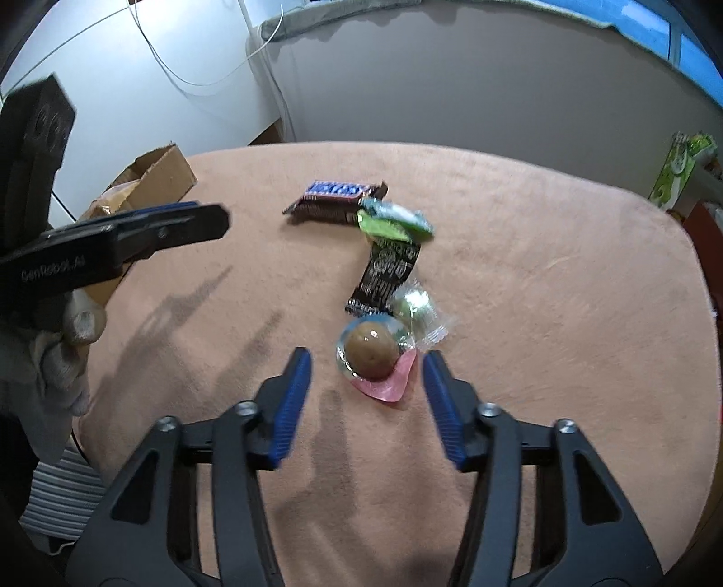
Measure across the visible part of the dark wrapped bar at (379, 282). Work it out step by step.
True size ≈ 4.5 cm
Endpoints: (367, 313), (398, 240)
Size in pixels = sqrt((398 - 367)^2 + (313 - 240)^2) = 79 px
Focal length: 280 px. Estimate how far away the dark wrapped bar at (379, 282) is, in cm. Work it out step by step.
Depth = focal length * true size / size in pixels = 280 * 4.5 / 79 = 15.9 cm
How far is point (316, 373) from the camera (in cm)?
14.6
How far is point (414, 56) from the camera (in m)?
0.450
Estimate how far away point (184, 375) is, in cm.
15.6
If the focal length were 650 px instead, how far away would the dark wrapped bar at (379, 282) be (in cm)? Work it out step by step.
Depth = focal length * true size / size in pixels = 650 * 4.5 / 79 = 37.0 cm
